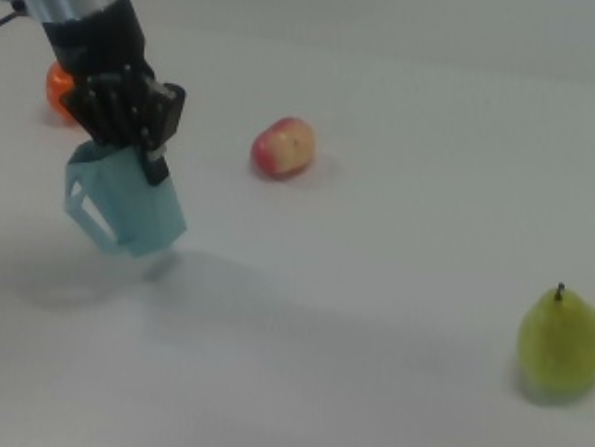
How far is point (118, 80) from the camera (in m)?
1.05
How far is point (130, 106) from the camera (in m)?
1.06
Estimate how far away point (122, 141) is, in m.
1.09
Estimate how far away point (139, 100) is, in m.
1.05
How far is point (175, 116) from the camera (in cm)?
106.5
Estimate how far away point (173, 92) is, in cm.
104.3
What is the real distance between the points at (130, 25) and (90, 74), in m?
0.05
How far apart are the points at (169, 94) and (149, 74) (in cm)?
2.7
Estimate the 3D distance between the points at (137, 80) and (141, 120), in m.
0.05
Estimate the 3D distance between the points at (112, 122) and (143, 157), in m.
0.04
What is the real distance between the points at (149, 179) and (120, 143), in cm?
4.5
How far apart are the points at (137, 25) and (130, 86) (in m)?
0.05
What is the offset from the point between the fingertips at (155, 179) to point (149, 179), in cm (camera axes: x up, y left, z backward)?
0.0, 0.5, 0.1
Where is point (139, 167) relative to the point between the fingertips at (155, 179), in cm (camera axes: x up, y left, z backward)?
1.2, 1.2, 1.3
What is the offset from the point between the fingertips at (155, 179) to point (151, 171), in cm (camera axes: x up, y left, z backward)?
0.8, 0.0, 2.0
